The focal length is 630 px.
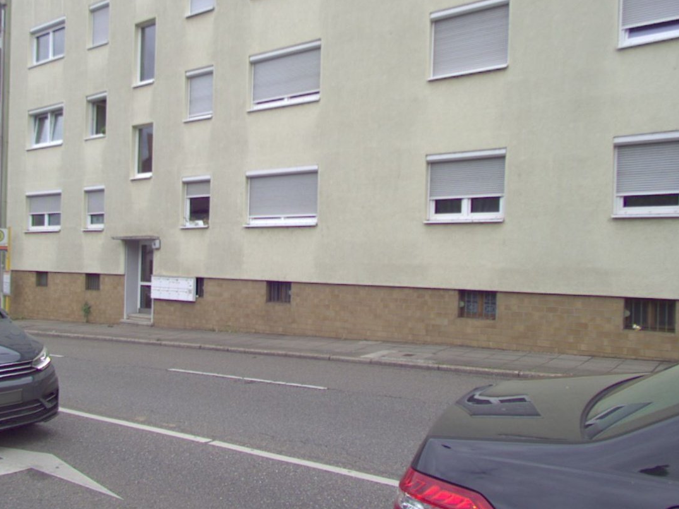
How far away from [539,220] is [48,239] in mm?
15907

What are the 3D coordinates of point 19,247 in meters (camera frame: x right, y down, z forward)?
(-11.54, -0.24, 21.53)

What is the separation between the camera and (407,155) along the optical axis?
45.2 feet

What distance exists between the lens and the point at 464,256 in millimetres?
13083

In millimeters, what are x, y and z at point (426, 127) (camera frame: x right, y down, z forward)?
(1785, -2575, 13590)

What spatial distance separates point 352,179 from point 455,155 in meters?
2.38

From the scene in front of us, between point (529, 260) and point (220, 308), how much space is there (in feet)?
25.9

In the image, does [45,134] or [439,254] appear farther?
[45,134]

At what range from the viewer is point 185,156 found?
1727 centimetres

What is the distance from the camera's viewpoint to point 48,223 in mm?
20980

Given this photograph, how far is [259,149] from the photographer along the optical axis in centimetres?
1588

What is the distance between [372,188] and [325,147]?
5.25ft

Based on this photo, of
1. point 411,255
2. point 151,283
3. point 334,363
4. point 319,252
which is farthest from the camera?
point 151,283

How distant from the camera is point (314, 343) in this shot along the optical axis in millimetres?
14159

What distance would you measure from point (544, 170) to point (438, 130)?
228cm

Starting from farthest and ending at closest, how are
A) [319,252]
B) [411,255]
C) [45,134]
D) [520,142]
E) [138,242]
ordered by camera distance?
[45,134]
[138,242]
[319,252]
[411,255]
[520,142]

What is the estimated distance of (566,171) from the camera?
12198 millimetres

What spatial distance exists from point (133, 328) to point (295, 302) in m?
4.84

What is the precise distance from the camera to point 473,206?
1329cm

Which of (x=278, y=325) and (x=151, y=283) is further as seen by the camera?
(x=151, y=283)

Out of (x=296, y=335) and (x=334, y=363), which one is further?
(x=296, y=335)

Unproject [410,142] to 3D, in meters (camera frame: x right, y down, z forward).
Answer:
(1.48, -2.31, 13.76)

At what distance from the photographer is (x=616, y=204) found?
11.9m
